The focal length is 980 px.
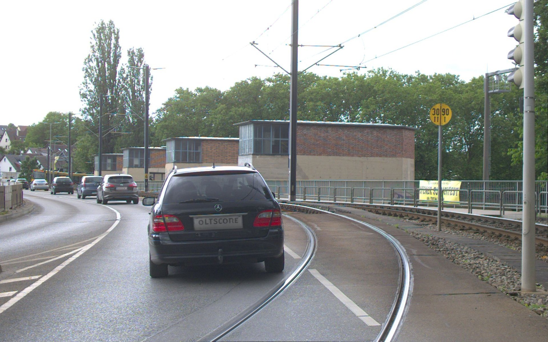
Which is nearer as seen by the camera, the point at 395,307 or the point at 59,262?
the point at 395,307

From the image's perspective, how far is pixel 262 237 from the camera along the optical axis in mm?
11174

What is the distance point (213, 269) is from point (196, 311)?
68cm

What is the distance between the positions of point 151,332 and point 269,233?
2.55 meters

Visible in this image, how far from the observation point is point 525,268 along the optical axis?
1510 centimetres

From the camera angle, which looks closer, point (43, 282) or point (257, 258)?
point (257, 258)

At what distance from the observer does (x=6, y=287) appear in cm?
1371

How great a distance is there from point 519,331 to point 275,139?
207ft

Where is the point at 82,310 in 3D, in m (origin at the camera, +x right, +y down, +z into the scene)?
(-2.11, 1.58, 10.88)

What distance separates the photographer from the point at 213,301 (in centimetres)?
1124

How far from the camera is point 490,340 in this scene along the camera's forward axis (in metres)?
8.34

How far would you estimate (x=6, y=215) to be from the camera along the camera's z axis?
3217cm

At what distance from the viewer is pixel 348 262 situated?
15.5 meters

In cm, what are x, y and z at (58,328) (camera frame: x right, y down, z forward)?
(-210, 157, 960)

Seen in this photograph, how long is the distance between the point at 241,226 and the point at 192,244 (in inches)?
23.7

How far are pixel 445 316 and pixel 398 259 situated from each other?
5999 millimetres

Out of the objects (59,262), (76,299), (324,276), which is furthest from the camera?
(59,262)

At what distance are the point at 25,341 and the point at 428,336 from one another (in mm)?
3638

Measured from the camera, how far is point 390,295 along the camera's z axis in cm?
1130

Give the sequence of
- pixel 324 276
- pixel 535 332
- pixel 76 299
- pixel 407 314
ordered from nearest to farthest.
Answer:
pixel 535 332, pixel 407 314, pixel 76 299, pixel 324 276

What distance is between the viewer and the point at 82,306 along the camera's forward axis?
11229mm

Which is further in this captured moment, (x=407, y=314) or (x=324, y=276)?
(x=324, y=276)

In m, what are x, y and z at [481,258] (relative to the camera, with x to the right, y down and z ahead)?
(3.62, 1.55, 16.88)
